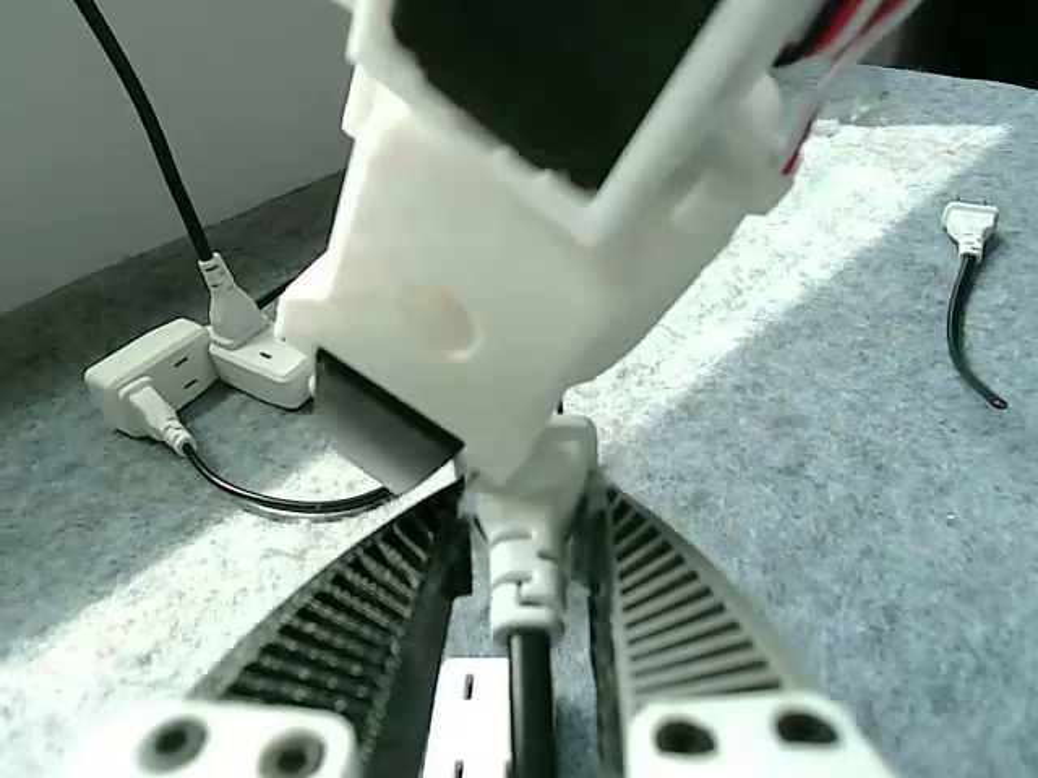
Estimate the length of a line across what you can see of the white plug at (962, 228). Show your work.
Actual size ≈ 2.7 cm
Opposite edges: (943, 225), (991, 233)
Size in the image = sqrt((991 - 943)^2 + (233 - 225)^2) = 49 px
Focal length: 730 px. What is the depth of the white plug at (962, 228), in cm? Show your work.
Distance = focal length * actual size / size in the image = 730 * 2.7 / 49 = 40.2 cm
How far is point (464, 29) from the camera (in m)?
0.082
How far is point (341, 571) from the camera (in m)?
0.102
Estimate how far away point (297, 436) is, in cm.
33.9
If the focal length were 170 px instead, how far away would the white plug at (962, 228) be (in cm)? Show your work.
Distance = focal length * actual size / size in the image = 170 * 2.7 / 49 = 9.4 cm
